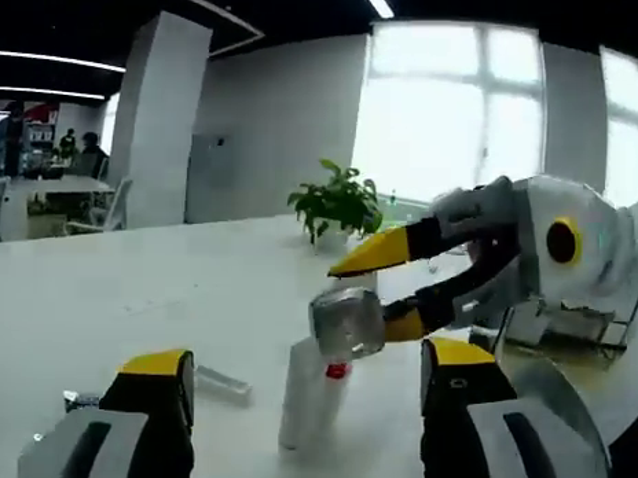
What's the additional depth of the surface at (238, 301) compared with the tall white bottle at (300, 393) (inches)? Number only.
16.2

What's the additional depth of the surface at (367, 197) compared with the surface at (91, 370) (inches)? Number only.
34.1

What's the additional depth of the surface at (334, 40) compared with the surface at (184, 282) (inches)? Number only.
75.3

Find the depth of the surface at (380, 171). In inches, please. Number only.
103.2

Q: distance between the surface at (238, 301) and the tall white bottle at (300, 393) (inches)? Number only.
17.5

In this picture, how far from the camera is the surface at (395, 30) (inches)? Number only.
91.1

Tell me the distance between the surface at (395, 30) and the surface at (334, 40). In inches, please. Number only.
26.4

